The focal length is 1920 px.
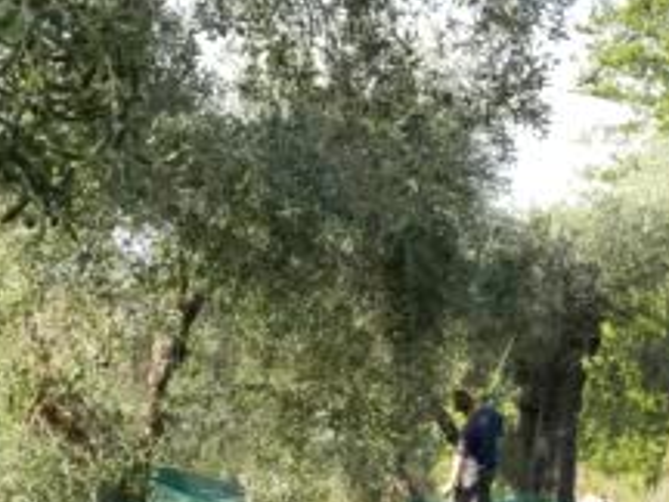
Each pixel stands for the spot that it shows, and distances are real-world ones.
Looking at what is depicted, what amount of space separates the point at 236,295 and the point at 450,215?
5.38 feet

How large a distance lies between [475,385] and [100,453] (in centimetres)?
1172

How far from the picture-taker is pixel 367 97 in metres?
10.5

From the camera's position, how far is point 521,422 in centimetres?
2852

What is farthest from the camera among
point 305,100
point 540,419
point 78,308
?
point 540,419

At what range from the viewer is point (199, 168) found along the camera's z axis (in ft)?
42.8

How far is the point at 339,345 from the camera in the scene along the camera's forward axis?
560 inches

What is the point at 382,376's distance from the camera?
47.1ft

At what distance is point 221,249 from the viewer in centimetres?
1365

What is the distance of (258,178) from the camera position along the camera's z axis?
1278 centimetres

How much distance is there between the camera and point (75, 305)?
538 inches

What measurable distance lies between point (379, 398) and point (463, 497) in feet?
20.0

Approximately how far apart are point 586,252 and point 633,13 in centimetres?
499

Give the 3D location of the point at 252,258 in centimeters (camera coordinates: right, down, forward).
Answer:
(-57, 6, 1359)

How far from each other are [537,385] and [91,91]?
23871 millimetres

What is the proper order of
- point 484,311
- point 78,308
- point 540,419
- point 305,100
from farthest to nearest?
point 540,419 > point 484,311 > point 78,308 > point 305,100

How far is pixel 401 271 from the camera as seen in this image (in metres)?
14.2

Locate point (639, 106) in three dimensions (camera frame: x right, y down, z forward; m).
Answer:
(4.71, -2.23, 29.51)

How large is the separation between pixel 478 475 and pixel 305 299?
21.8 ft

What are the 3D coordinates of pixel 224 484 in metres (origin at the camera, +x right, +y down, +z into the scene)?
(-1.57, 3.35, 27.66)

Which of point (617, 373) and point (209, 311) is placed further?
point (617, 373)
